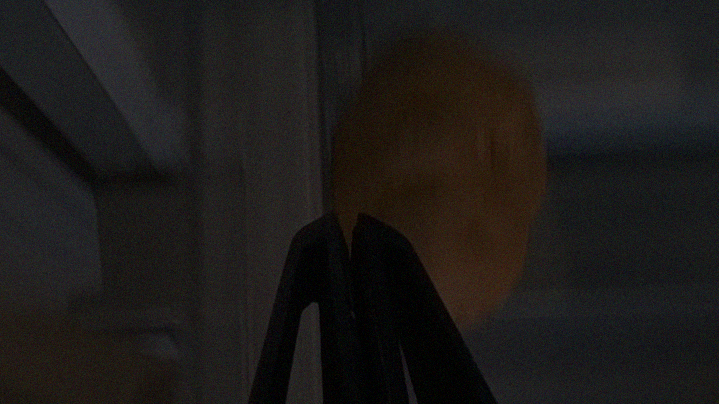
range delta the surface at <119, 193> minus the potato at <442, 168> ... 6 in
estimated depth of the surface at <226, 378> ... 8 in
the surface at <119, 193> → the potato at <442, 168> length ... 8 in
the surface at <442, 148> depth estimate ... 8 in
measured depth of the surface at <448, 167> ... 8 in
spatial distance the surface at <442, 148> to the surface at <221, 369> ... 3 in
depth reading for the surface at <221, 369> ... 8 in
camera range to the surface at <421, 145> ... 8 in
